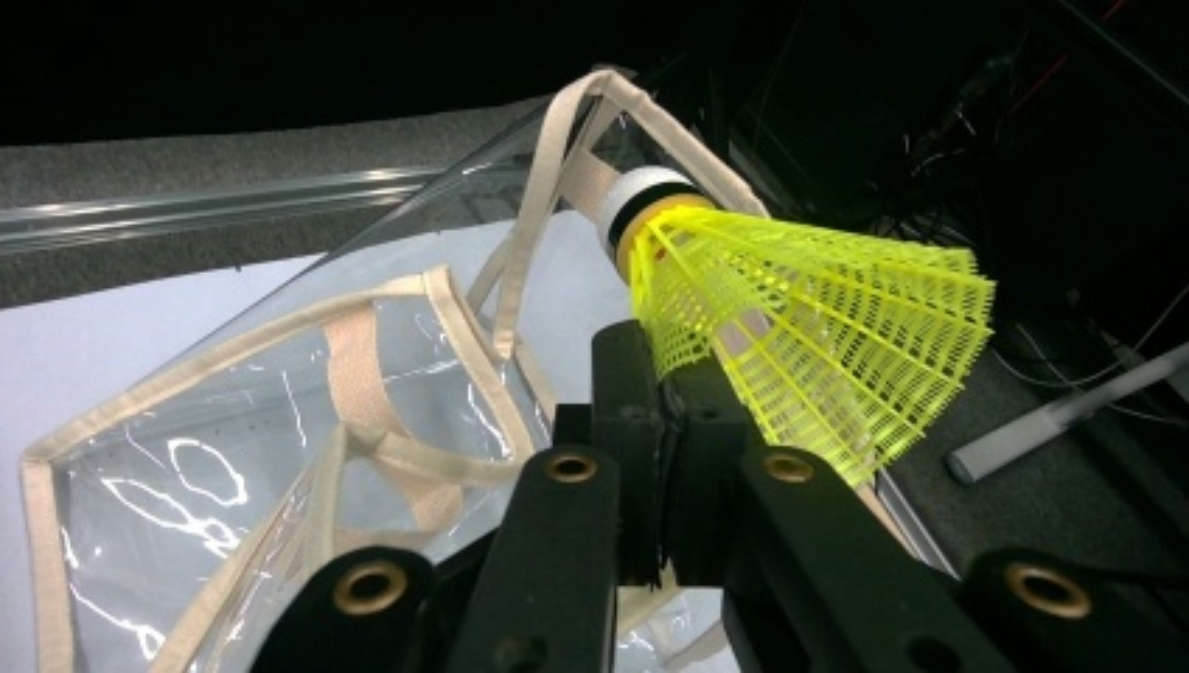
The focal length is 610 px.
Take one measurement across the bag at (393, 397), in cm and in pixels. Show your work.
Actual span: about 33.2 cm
Edge pixels: (41, 634), (731, 172)
Span in the image = sqrt((731 - 41)^2 + (634 - 172)^2) = 830 px
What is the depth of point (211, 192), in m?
1.189
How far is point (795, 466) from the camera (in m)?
0.073
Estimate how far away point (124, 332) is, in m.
0.326
